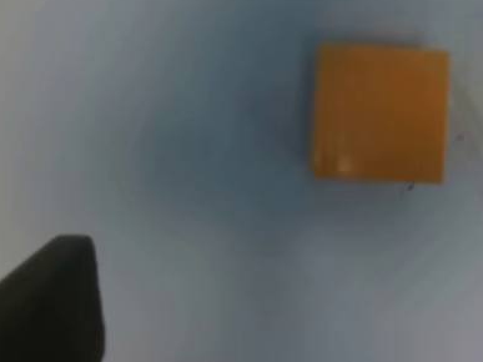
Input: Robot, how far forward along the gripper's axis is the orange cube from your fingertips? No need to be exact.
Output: 10 cm
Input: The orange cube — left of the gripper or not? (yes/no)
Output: No
